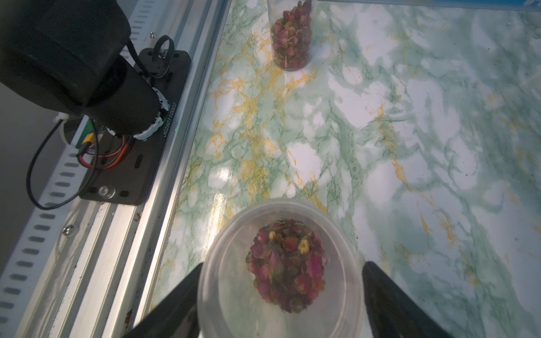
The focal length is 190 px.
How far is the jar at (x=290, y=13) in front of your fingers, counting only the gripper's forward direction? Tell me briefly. Something like 19 centimetres.
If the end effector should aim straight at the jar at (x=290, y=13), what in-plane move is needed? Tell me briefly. Jog 1 centimetre to the right and 13 centimetres up.
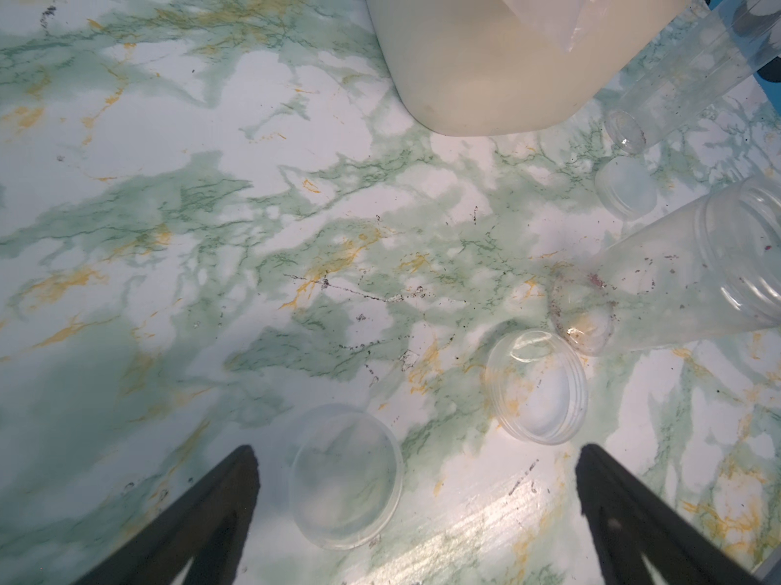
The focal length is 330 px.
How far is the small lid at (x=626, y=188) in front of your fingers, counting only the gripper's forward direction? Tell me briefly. Something like 24 centimetres.
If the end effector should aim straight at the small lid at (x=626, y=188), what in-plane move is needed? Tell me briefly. Jog 19 centimetres to the right and 2 centimetres up.
